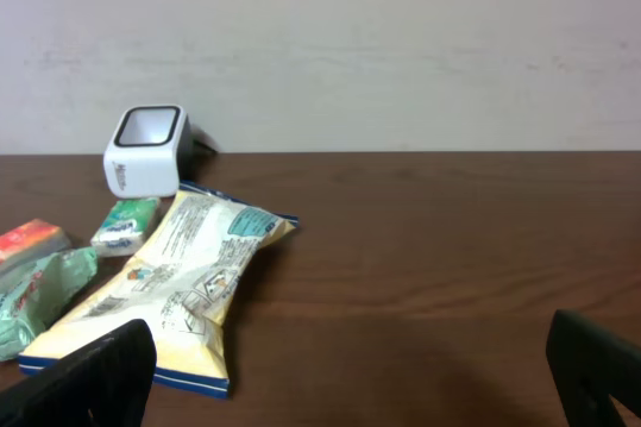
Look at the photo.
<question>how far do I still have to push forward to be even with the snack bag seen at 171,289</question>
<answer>0.164 metres</answer>
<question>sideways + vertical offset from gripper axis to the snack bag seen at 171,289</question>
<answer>0.129 metres to the left / 0.101 metres down</answer>
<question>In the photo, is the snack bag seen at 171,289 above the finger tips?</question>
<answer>yes</answer>
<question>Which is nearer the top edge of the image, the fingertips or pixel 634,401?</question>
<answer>the fingertips</answer>
